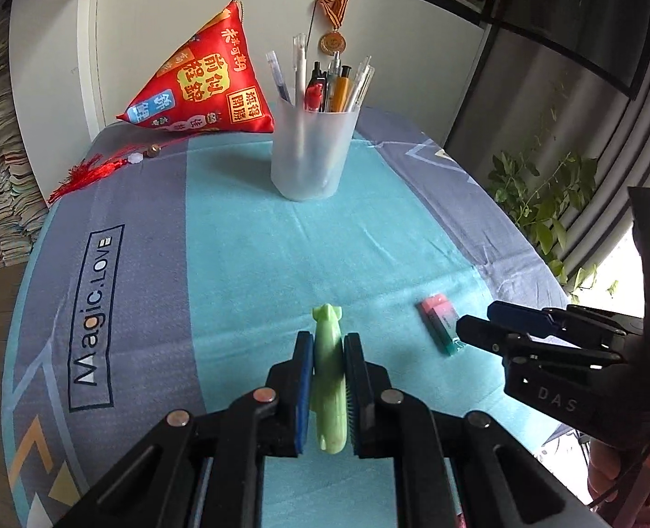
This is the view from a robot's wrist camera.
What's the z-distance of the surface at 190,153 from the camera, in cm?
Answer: 29.9 cm
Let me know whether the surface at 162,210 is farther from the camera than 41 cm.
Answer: no
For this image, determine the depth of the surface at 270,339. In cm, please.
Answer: 17.5 cm
